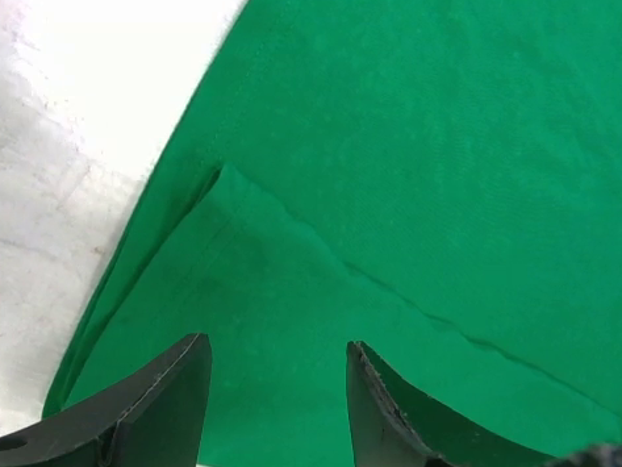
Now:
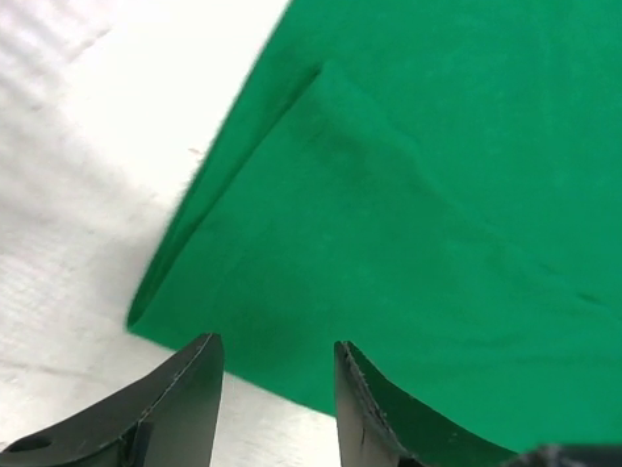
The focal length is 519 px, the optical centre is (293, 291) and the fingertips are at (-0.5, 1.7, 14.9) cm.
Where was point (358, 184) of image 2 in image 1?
[262, 270]
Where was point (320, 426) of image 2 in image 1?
out of view
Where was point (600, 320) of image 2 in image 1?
[492, 362]
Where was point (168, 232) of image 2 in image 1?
[79, 328]
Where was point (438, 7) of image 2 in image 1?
[333, 98]
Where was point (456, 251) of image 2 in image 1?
[358, 319]
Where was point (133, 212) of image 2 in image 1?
[41, 313]
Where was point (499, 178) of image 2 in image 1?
[395, 246]
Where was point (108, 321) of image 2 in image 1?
[22, 415]
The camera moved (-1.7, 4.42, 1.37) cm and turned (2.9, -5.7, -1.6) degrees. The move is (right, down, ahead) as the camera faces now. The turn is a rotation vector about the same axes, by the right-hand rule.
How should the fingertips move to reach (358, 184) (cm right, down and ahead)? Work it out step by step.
Match in image 1: (262, 270)
Lens distortion: small
With the camera's turn undone = (262, 270) rotated by (-2.9, 5.7, 1.6) degrees = (314, 296)
Disparity in y = 296 - 184 = 112 px
Pixels from centre = 296 - 291 = 5 px
Depth = (focal length * move down - pixels from centre * move ahead) / disparity = (519 * 4.42 - 5 * 1.37) / 112 = (2293.98 - 6.85) / 112 = 2287.13 / 112 = 20.4 cm
Right of the camera = (x - centre x) * depth / focal length = (358 - 293) * 20.4 / 519 = 2.6 cm
Down from the camera = (y - centre y) * depth / focal length = (184 - 291) * 20.4 / 519 = -4.2 cm
From the fingertips = (right, down, depth) - fingertips = (2.6, -4.2, 20.4) - (-0.5, 1.7, 14.9) = (3.1, -5.9, 5.5) cm
Between the fingers? no
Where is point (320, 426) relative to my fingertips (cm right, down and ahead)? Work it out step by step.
Match in image 1: out of view, so can't triangulate
Depth: about 23.3 cm
Right of the camera = (x - centre x) * depth / focal length = (320 - 293) * 23.3 / 519 = 1.2 cm
Down from the camera = (y - centre y) * depth / focal length = (426 - 291) * 23.3 / 519 = 6.1 cm
From the fingertips = (right, down, depth) - fingertips = (1.2, 6.1, 23.3) - (-0.5, 1.7, 14.9) = (1.7, 4.4, 8.4) cm
Between the fingers? no
